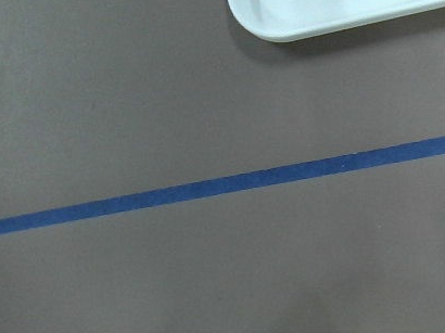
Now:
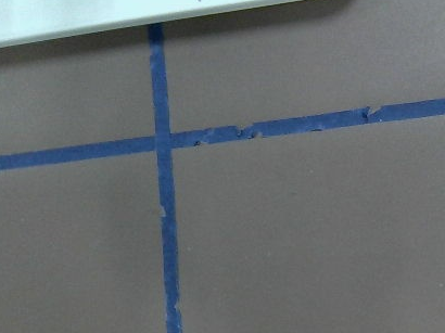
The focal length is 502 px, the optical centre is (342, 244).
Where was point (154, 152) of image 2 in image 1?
out of view
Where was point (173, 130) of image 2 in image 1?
out of view
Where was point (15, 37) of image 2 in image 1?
[354, 17]
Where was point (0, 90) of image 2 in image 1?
[335, 80]
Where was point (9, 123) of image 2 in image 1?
[350, 116]
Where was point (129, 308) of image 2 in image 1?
out of view
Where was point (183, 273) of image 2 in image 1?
out of view
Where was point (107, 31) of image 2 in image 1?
out of view
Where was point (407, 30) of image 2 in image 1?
out of view
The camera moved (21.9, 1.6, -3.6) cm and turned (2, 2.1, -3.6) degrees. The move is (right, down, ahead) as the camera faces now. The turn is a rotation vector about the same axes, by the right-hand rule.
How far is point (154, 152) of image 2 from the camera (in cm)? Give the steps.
Match in image 1: out of view, so can't triangulate
Depth ≈ 31.9 cm
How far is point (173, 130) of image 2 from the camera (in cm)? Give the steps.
Match in image 1: out of view, so can't triangulate
Depth ≈ 31.9 cm
